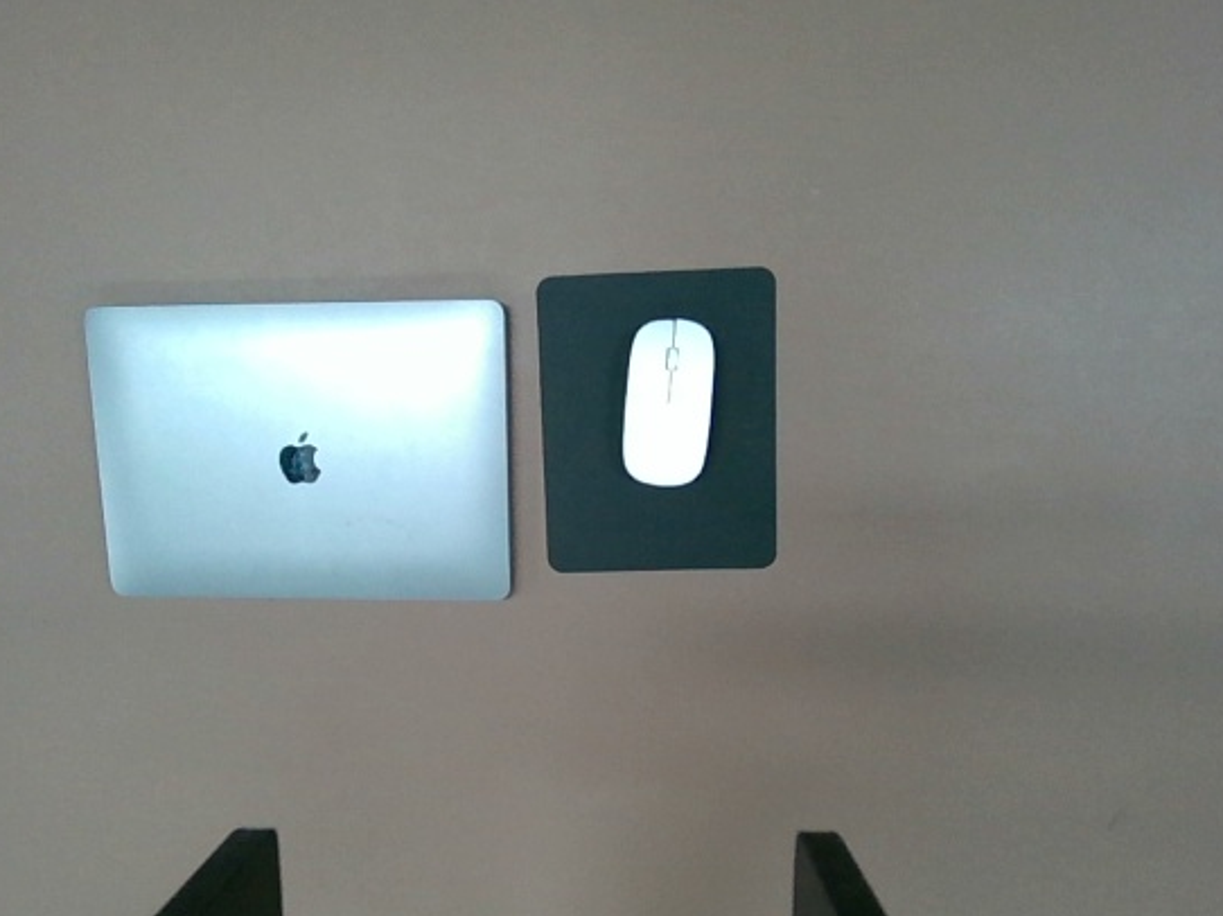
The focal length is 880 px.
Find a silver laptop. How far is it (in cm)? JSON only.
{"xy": [296, 447], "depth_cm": 63.0}
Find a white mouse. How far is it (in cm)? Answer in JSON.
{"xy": [671, 355], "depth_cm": 59.6}
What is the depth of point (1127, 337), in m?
0.590
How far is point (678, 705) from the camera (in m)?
0.653
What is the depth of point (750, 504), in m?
0.624
